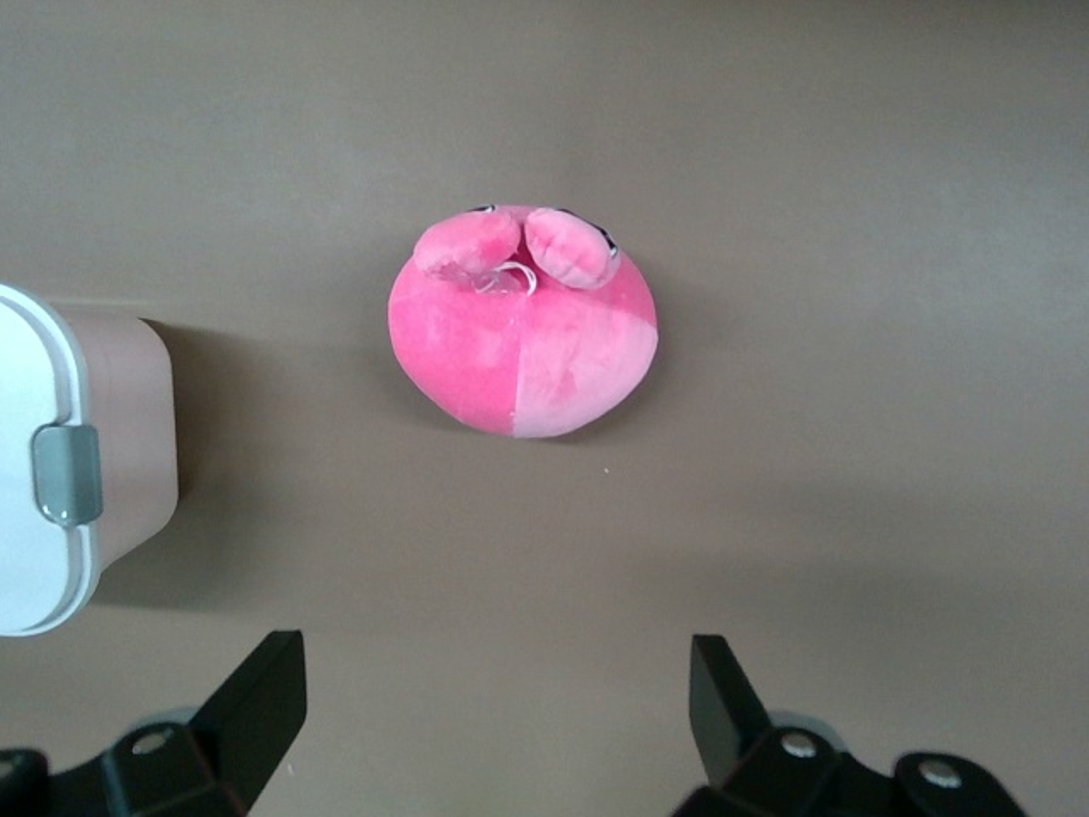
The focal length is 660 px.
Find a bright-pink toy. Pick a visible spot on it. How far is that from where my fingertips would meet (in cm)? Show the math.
Where the fingertips would meet: at (505, 650), depth ≈ 16.4 cm
Bright-pink toy: at (523, 324), depth ≈ 39.4 cm
Ahead = object depth - fingertip depth = 39.4 - 16.4 = 23.0 cm
Right of the fingertips ≈ -0.4 cm
Down from the fingertips ≈ -11.2 cm
Distance = sqrt(ahead^2 + right^2 + down^2) = sqrt(23.0^2 + (-0.4)^2 + (-11.2)^2) = 25.6 cm
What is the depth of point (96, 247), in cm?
55.1
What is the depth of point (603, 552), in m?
0.566
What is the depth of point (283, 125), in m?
0.525
